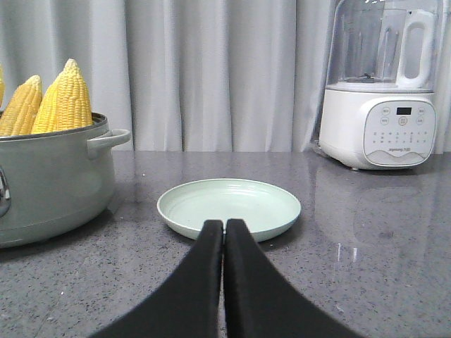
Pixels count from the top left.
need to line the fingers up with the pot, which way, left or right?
Left for the pot.

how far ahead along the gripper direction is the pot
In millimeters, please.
That'd be 259 millimeters.

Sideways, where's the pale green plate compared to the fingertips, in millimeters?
Around 65 millimeters to the right.

